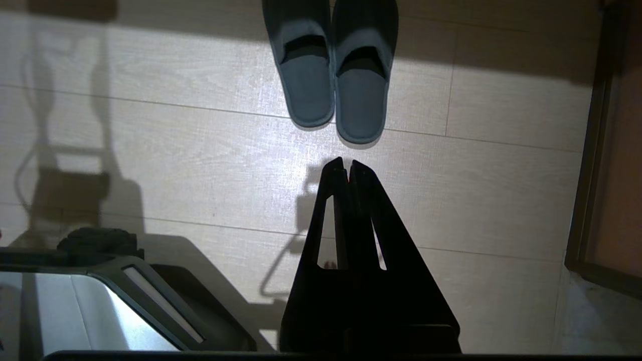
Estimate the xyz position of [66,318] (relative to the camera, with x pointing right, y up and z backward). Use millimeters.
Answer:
(-245, -132, -308)

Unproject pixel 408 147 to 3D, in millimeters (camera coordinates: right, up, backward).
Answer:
(148, 58, -556)

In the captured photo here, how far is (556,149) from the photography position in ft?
1.845

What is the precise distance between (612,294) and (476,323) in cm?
25.2

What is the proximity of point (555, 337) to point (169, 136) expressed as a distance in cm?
76.0

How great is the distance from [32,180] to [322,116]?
1.637 ft

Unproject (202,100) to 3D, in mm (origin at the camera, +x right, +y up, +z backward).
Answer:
(-202, 137, -546)

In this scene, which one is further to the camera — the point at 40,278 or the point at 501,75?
the point at 501,75

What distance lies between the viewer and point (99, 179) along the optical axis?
54.5cm

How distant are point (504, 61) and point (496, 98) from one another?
6.5cm

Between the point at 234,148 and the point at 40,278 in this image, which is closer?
the point at 40,278

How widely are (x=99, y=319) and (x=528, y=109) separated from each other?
677 millimetres

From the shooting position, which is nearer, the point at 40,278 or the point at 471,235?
the point at 40,278

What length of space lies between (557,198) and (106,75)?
80.4 centimetres

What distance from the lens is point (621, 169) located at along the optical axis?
50.9 cm

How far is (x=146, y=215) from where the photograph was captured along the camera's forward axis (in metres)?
0.548

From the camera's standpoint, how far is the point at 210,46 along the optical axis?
0.544 meters

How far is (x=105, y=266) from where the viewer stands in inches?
12.83

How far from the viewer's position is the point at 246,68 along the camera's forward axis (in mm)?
546

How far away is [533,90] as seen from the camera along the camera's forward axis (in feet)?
1.832

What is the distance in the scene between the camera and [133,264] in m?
0.361
